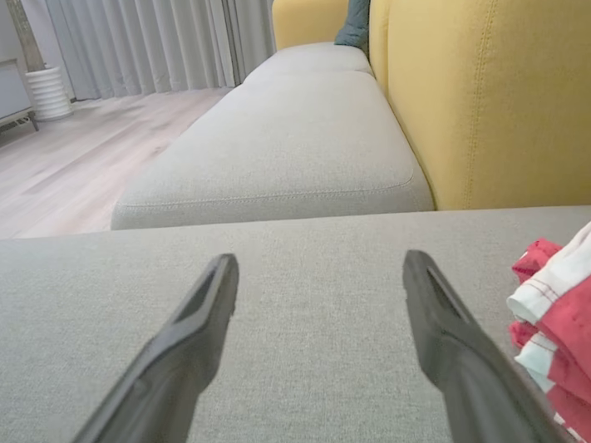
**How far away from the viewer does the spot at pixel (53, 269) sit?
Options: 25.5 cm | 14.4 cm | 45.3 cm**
45.3 cm

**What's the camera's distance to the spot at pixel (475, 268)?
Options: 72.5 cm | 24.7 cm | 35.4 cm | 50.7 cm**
35.4 cm

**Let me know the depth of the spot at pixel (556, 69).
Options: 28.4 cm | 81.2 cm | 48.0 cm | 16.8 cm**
48.0 cm

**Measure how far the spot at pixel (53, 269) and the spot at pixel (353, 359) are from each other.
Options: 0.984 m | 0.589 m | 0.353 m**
0.353 m

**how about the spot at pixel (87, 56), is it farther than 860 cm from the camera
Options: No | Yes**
No

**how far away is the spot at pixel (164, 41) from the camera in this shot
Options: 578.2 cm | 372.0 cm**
372.0 cm

